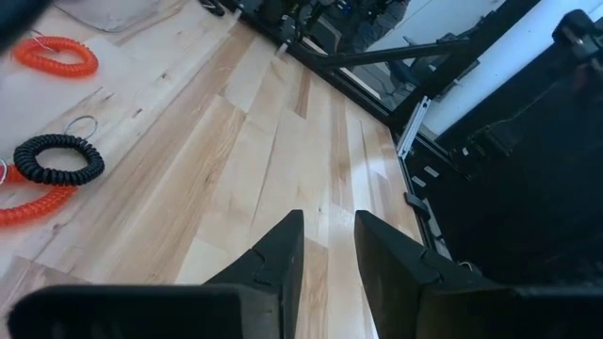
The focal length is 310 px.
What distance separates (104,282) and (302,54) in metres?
0.567

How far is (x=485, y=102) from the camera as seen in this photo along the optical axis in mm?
2915

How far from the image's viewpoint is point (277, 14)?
60.1 centimetres

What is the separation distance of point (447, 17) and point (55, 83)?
169.51 inches

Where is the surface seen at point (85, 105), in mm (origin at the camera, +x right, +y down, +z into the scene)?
(-183, -56, 253)

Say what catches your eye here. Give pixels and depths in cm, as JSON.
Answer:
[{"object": "black keychain", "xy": [58, 158], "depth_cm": 21.2}]

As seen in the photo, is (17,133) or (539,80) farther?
(539,80)

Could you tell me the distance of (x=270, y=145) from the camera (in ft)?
1.263

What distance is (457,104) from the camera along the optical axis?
3.237 meters

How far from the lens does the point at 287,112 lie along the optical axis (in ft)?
1.535

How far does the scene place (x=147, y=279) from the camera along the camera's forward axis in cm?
20.0

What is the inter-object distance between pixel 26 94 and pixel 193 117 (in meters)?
0.135

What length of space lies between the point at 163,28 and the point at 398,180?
1.467 feet

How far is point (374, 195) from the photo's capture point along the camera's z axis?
47.1 centimetres

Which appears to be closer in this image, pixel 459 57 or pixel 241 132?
pixel 241 132

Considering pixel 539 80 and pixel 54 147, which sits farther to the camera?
pixel 539 80

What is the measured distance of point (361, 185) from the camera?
0.465 metres

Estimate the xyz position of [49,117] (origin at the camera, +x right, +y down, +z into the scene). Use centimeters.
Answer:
(-19.2, -4.2, 22.8)
